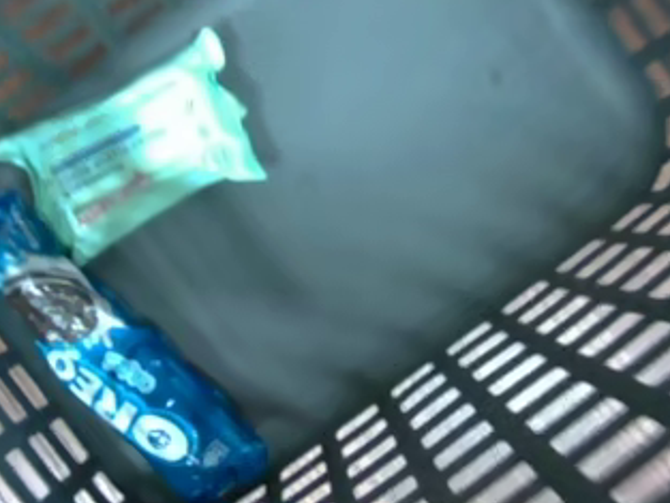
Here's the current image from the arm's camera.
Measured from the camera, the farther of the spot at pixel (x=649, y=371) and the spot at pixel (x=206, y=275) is the spot at pixel (x=206, y=275).
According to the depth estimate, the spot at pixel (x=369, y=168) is 38.4 cm from the camera.
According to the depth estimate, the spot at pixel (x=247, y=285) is 38.1 cm from the camera.
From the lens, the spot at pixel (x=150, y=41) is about 37.1 cm away.
